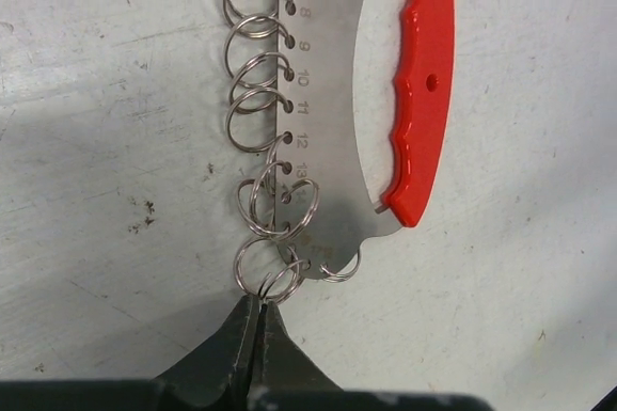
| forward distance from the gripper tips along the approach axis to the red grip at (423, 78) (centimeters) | 8 |
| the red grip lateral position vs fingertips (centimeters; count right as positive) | 6 |
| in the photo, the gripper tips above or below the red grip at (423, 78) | below |
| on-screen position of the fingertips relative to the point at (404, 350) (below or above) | above |
